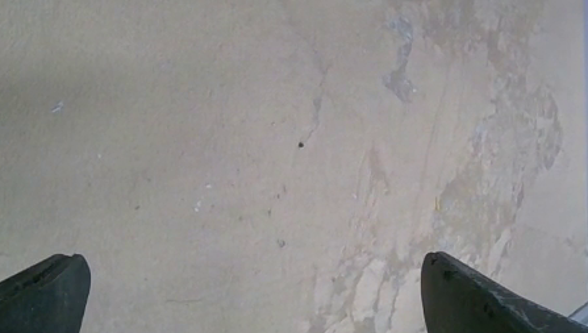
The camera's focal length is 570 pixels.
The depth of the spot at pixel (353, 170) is 35.4 centimetres.
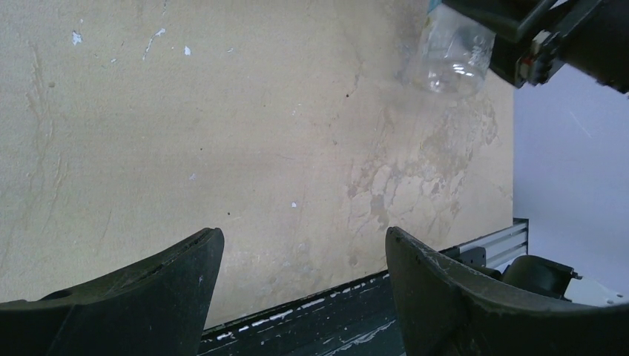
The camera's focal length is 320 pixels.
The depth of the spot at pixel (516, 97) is 65.1 centimetres.
